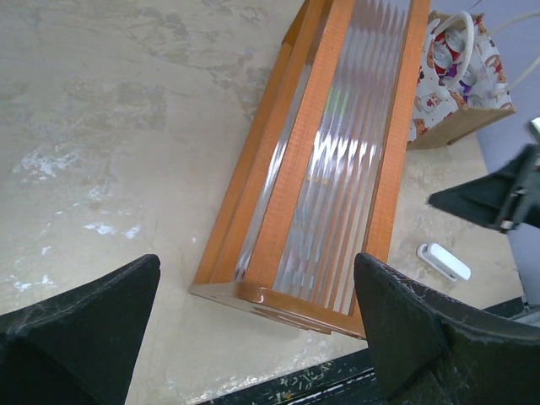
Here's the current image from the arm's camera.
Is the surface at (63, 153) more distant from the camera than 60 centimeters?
no
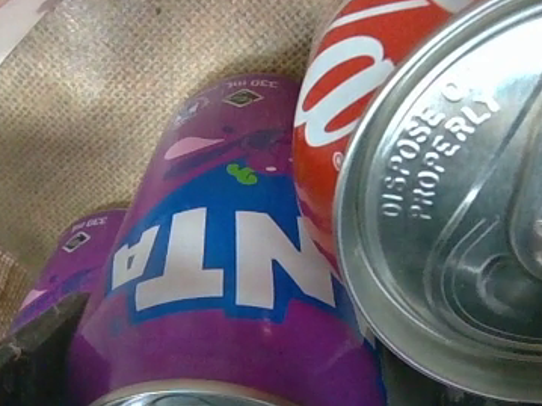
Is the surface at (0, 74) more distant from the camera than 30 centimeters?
no
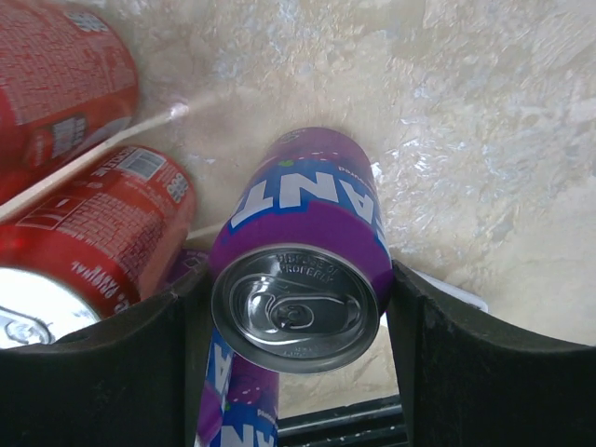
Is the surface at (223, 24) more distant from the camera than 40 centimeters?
no
